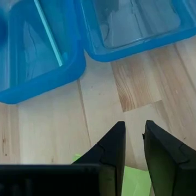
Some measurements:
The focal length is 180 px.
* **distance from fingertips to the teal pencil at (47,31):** 223 millimetres
